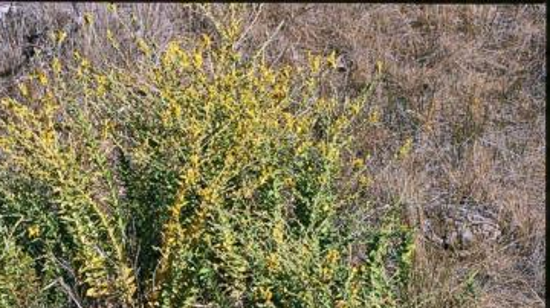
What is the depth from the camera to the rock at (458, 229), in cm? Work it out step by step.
Opposite edges: (423, 225), (500, 227)
Actual span parallel to the image plane ≈ 36.1 cm
Span in the image = sqrt((500 - 423)^2 + (227 - 225)^2) = 77 px
Focal length ≈ 910 px
Depth = focal length * actual span / span in the image = 910 * 36.1 / 77 = 426.6 cm
